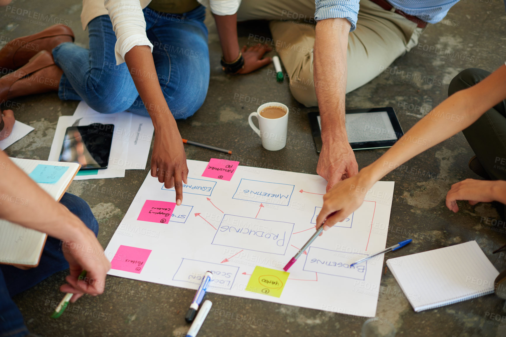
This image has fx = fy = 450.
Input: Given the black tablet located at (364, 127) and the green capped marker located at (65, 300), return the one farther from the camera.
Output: The black tablet
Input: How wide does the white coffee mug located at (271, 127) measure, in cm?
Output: 7.8 centimetres
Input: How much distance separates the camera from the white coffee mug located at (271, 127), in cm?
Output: 101.6 centimetres
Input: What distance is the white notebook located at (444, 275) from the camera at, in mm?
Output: 785 millimetres
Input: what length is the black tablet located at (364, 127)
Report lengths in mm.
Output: 221 millimetres
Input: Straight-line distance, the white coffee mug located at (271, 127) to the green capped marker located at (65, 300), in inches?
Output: 21.5 inches
